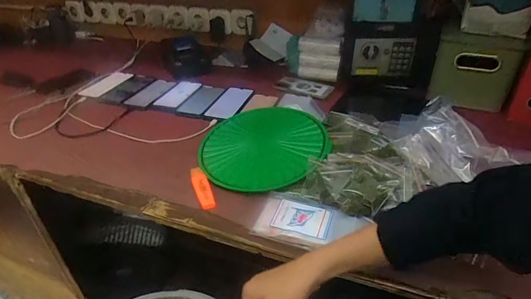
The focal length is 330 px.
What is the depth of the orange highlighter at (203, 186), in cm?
58.2
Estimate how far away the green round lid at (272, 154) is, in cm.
65.5
